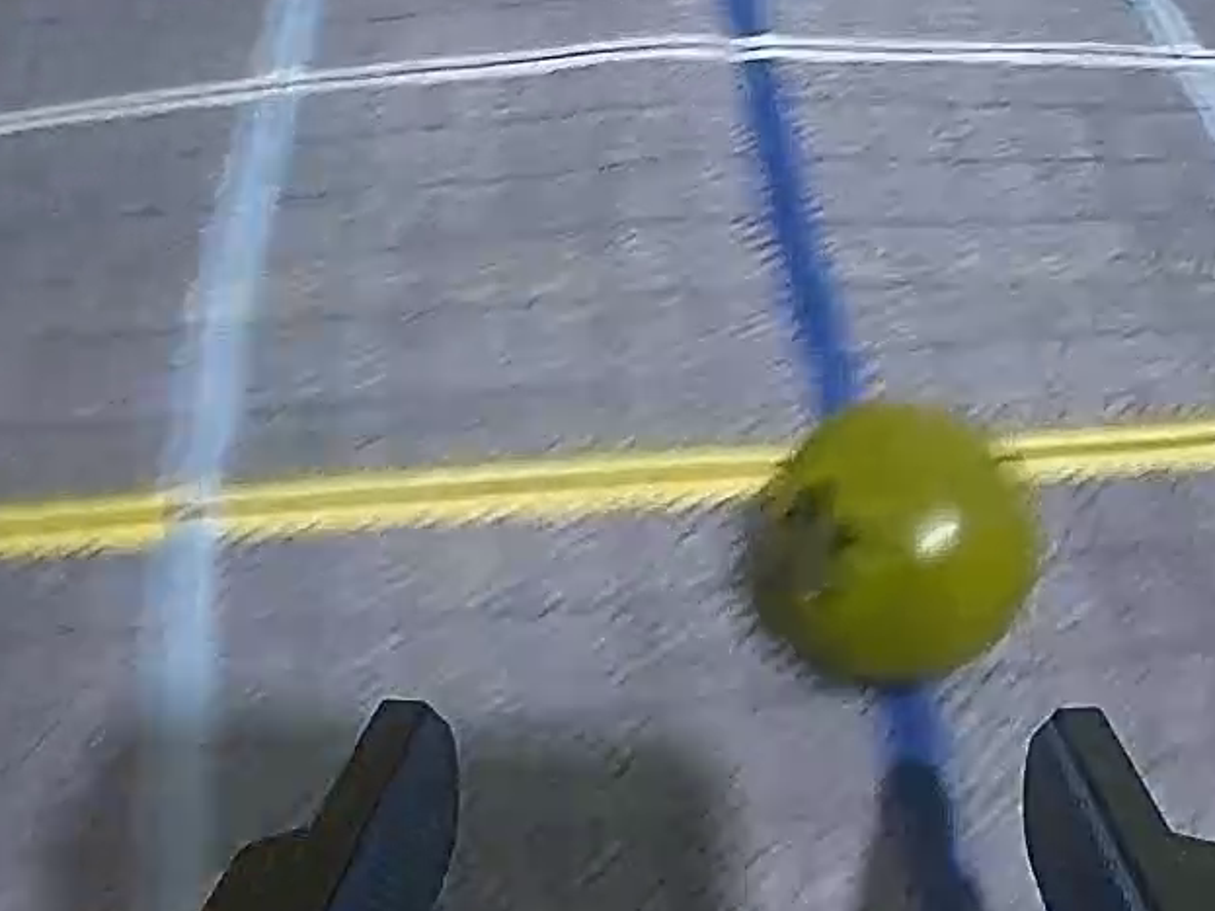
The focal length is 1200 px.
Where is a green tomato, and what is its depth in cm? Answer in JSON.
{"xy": [898, 541], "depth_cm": 14.5}
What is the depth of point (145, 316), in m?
0.197
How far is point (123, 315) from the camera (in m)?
0.197
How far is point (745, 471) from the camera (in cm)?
18.5
